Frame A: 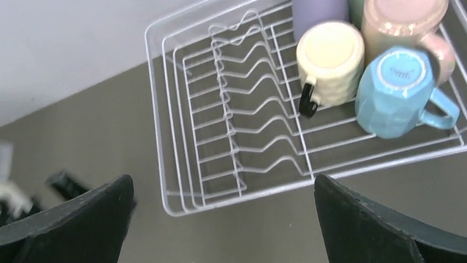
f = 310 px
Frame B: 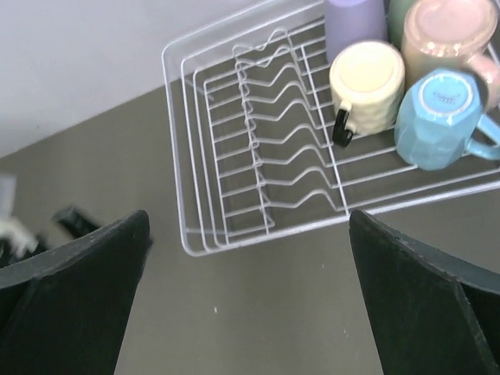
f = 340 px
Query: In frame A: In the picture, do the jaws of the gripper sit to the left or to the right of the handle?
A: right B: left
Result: B
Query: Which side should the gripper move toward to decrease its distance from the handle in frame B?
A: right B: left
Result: A
